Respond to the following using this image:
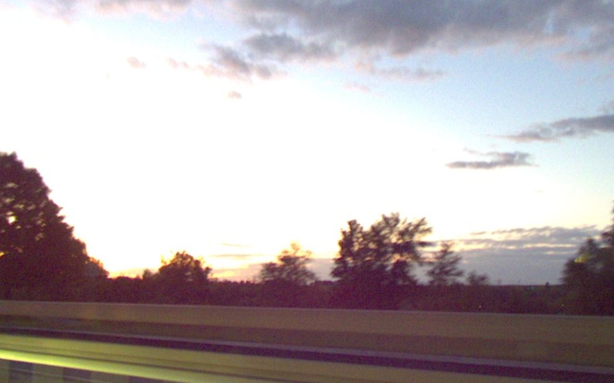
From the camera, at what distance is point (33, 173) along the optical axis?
5239cm

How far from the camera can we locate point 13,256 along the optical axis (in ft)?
153

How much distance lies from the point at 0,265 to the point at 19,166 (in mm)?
7683

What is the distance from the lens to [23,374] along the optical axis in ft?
35.5

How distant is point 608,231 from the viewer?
259 ft

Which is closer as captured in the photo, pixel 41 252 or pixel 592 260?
pixel 41 252

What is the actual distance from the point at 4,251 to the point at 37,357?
4360cm

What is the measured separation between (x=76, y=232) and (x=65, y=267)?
252 inches

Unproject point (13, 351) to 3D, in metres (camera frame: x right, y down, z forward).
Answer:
(-3.74, 1.98, 8.53)

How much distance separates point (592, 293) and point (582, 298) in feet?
12.9

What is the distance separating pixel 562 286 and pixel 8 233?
5737 cm

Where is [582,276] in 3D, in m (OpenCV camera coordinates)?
(29.72, 9.11, 75.30)

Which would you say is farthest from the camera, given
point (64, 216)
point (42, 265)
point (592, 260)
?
point (592, 260)

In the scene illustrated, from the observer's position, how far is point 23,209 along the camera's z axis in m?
50.5

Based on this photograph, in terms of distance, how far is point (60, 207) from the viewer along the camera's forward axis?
50.2 meters

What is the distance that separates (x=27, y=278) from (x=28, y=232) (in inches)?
152

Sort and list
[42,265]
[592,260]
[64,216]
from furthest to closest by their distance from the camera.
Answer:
1. [592,260]
2. [64,216]
3. [42,265]

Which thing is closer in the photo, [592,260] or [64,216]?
[64,216]

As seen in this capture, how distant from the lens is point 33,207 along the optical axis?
176 ft

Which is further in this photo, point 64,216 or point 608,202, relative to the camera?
point 608,202

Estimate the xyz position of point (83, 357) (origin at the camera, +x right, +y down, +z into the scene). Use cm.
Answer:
(-250, 181, 753)

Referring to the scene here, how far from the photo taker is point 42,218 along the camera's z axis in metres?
51.4

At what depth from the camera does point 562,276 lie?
77453 millimetres
